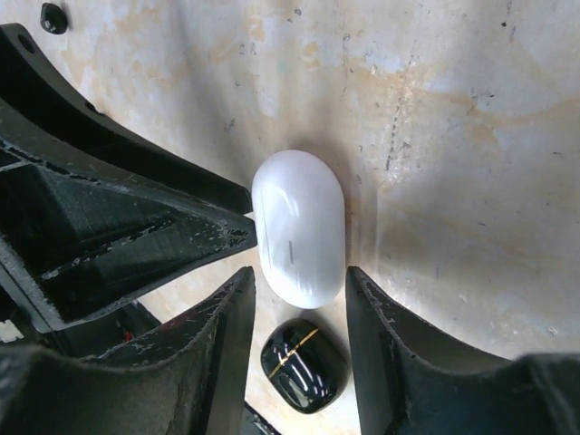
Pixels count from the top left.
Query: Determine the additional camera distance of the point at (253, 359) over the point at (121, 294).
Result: ~12 centimeters
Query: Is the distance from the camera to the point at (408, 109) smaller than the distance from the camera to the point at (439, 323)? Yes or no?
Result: yes
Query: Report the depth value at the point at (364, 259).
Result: ~16 centimeters
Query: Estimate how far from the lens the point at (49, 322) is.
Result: ~15 centimeters
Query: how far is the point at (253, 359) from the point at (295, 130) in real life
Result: ~18 centimeters
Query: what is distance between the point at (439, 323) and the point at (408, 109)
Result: ~8 centimeters
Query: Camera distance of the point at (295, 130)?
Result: ~16 centimeters
